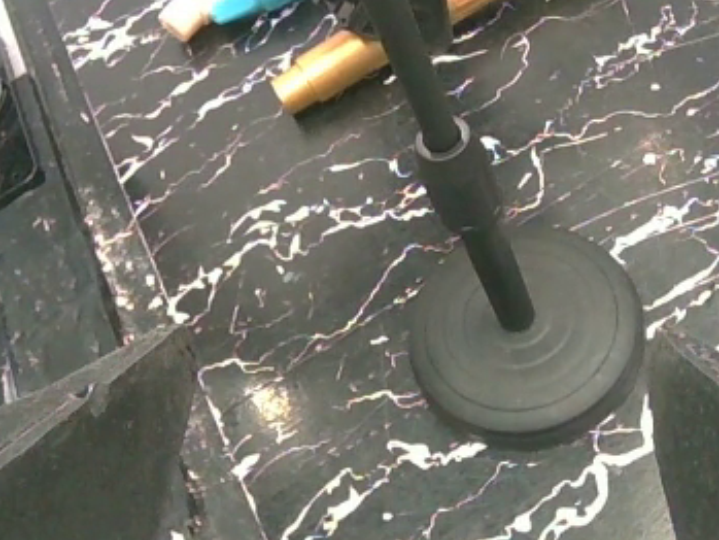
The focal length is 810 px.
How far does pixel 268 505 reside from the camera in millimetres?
380

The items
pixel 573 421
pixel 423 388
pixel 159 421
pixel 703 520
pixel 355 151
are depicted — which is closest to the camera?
pixel 703 520

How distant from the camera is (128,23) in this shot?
62.1cm

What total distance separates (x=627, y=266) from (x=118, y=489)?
0.307m

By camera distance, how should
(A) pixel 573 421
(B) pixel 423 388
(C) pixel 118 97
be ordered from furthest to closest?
1. (C) pixel 118 97
2. (B) pixel 423 388
3. (A) pixel 573 421

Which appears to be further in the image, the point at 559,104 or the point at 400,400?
the point at 559,104

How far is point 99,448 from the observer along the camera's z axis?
11.2 centimetres

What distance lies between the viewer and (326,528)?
36.5 centimetres

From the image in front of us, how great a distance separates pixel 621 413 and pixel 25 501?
295mm

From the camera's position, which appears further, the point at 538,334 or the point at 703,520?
the point at 538,334

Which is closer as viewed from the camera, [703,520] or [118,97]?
[703,520]

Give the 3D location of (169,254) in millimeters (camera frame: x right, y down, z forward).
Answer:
(-110, -9, 484)

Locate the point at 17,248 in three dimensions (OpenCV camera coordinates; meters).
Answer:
(-0.218, -0.014, 0.534)

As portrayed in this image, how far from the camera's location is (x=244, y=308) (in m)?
0.444

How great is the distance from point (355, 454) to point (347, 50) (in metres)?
0.238

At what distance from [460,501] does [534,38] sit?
0.275 metres

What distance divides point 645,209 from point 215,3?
0.332m

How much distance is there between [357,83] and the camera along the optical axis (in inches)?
19.77

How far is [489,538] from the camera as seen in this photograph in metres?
0.337

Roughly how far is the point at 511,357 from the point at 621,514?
0.256 feet

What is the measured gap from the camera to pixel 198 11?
1.861 feet

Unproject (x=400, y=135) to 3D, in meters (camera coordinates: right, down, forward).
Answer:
(0.024, -0.079, 0.469)

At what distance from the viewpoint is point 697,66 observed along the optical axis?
421mm
